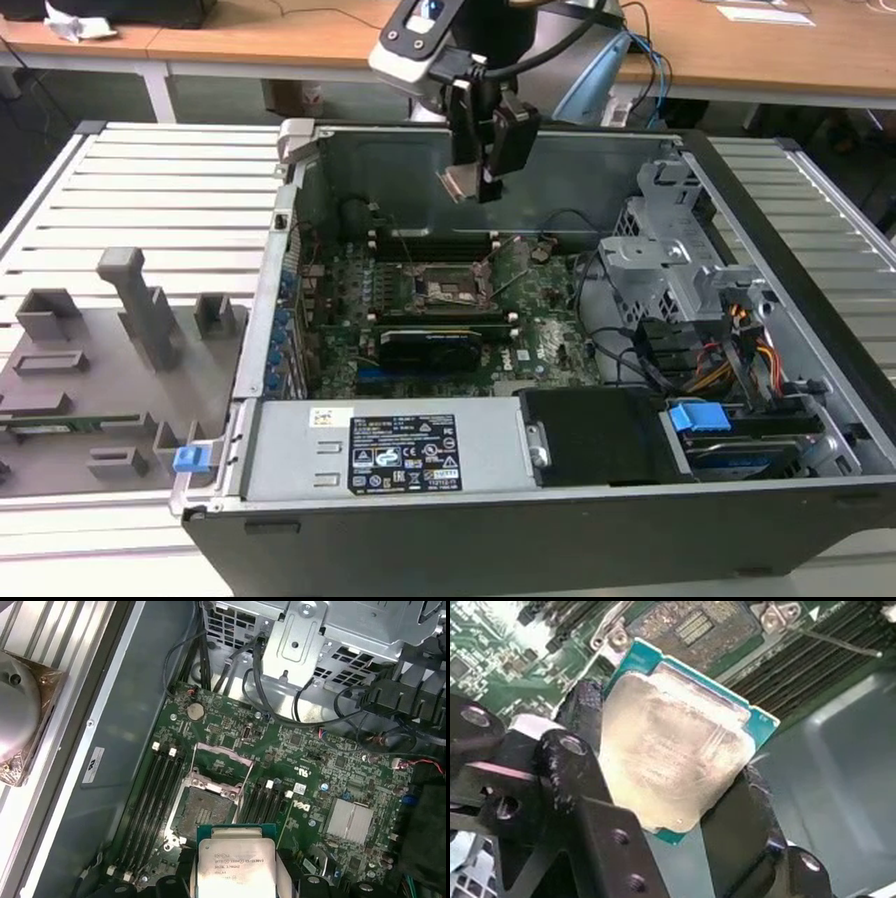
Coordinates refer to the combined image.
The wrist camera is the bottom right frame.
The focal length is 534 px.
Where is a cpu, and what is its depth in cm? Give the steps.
Location: (663, 740)
Edge pixels: (602, 709), (730, 785)
Apparent size = √((730 - 602)² + (785 - 709)²) = 149 px
True size ≈ 4.2 cm
Depth = focal length · true size / apparent size = 534 · 4.2 / 149 = 15.1 cm
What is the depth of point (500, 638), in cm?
30.5
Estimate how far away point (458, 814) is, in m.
0.102
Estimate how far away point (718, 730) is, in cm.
13.9
